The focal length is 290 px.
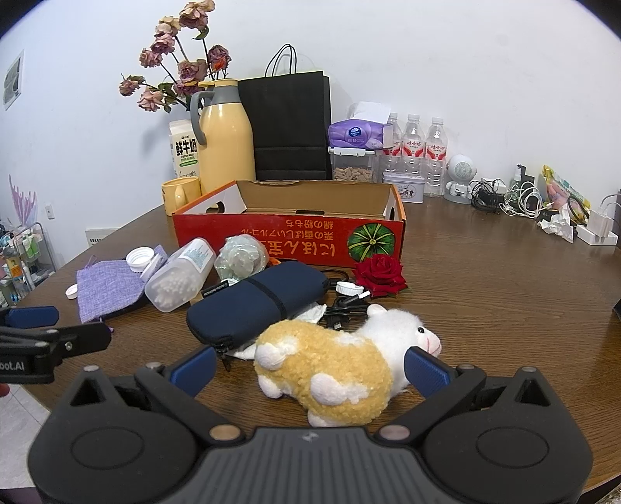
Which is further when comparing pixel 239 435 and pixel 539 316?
pixel 539 316

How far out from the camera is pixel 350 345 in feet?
0.567

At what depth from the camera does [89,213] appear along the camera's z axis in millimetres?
1067

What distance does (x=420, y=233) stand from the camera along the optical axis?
48.3 cm

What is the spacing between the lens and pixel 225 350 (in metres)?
0.222

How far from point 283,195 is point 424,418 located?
55.4cm

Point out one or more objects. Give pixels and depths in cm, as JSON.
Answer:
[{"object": "red cardboard box", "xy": [287, 237], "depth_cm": 36.5}, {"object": "navy case", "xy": [256, 302], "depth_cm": 24.8}, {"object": "yellow-and-white plush sheep", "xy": [338, 361], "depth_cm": 16.3}]

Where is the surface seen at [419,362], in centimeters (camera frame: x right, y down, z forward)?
(4.7, 3.6, 11.5)

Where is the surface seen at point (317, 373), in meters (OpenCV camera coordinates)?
(0.004, 0.054, 0.162)

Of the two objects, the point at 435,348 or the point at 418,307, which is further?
the point at 418,307

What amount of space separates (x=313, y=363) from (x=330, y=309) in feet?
0.373

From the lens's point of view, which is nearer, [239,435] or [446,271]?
[239,435]

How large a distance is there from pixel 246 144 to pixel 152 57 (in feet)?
1.337

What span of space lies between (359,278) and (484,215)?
0.477m

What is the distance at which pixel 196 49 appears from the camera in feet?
2.130

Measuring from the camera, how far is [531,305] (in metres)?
0.286

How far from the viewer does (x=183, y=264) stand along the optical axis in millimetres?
281

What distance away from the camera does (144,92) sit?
1.758 ft
